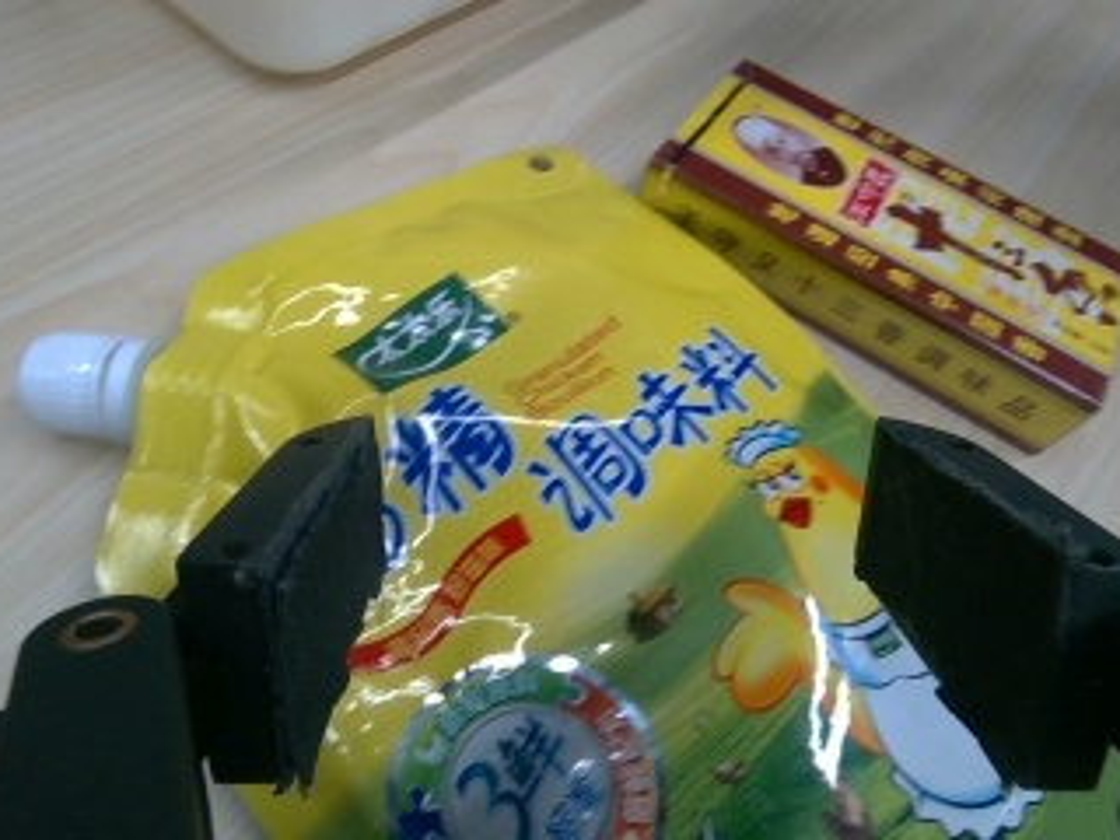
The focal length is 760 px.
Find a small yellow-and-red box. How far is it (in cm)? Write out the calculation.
Position in the image: (894, 250)
Opposite edges: (682, 127), (1111, 372)
Apparent size = √((1111 - 682)² + (372 - 127)²) = 494 px
Physical size ≈ 11.9 cm
Distance from the camera = focal length × physical size / apparent size = 760 × 11.9 / 494 = 18.3 cm
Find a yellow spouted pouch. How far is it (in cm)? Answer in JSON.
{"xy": [642, 673], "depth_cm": 12.8}
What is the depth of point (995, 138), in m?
0.263
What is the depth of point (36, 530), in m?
0.144
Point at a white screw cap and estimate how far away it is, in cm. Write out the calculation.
Position in the image: (78, 376)
Opposite edges: (18, 372), (136, 392)
Apparent size = √((136 - 18)² + (392 - 372)²) = 120 px
Physical size ≈ 2.2 cm
Distance from the camera = focal length × physical size / apparent size = 760 × 2.2 / 120 = 13.9 cm
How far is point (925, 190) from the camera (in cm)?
20.1
